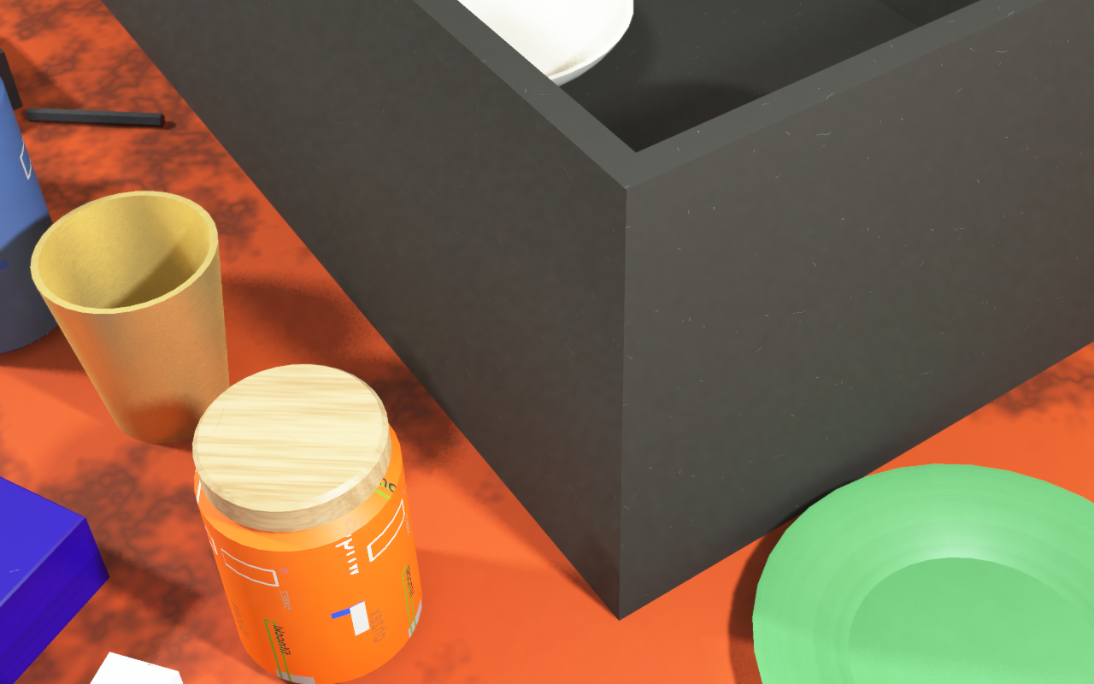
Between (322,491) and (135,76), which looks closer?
(322,491)

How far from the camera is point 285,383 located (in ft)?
1.704

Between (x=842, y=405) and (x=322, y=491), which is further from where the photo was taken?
(x=842, y=405)

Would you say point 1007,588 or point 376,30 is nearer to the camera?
point 376,30

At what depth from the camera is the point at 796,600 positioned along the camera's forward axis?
56.4cm

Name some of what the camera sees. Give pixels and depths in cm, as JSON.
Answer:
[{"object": "cup", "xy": [152, 340], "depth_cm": 59.3}]

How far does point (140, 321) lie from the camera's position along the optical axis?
0.581 m

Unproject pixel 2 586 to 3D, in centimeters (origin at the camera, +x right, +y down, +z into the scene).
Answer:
(-20.5, 9.2, 54.4)

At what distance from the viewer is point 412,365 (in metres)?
0.669

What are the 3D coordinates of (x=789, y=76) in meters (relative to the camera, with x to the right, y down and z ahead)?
(0.138, -0.152, 0.827)

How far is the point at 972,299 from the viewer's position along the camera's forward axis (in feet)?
1.912

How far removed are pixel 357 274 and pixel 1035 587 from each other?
32.9 cm

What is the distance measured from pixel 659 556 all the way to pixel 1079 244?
223 millimetres

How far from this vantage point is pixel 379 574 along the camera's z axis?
1.712ft

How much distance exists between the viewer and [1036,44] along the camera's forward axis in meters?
0.497

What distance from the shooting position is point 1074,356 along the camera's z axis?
67.1 cm

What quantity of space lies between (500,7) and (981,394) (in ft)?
1.044

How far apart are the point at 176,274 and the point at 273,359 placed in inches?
2.47
